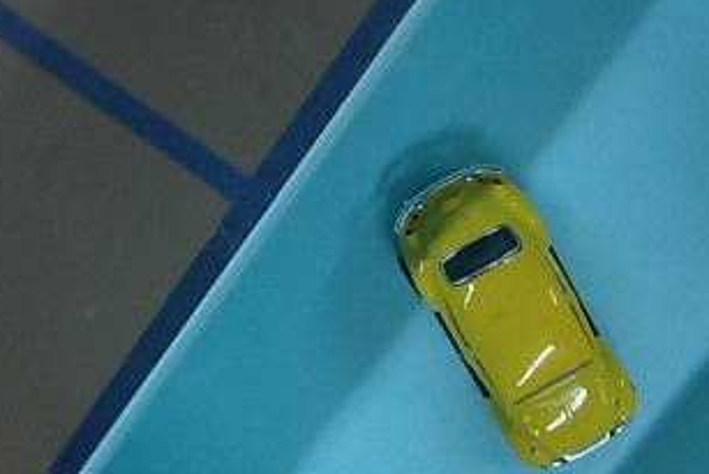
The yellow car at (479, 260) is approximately 44 millimeters in width.
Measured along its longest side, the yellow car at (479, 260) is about 107 millimeters.
